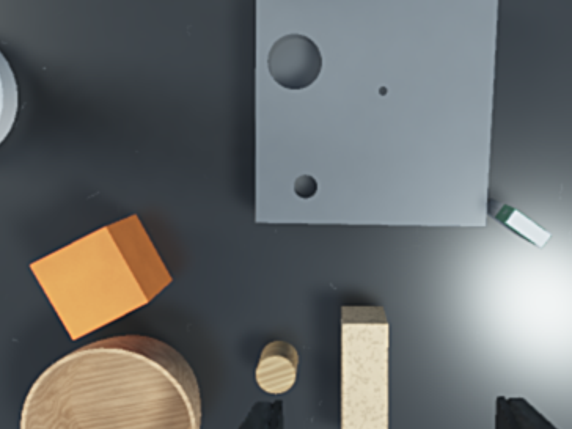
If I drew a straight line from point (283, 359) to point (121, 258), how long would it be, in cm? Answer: 12.2
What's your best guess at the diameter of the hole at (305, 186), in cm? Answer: 1.5
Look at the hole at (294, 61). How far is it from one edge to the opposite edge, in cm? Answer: 3.4
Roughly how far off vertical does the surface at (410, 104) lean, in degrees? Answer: 90
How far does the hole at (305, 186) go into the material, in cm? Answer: 1.3
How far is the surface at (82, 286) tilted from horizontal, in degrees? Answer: 0
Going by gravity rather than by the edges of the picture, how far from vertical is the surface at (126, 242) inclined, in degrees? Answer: 0
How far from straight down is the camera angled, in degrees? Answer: 10
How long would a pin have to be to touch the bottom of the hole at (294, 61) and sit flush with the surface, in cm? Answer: 1.8
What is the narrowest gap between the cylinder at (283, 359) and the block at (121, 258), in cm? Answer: 8.1
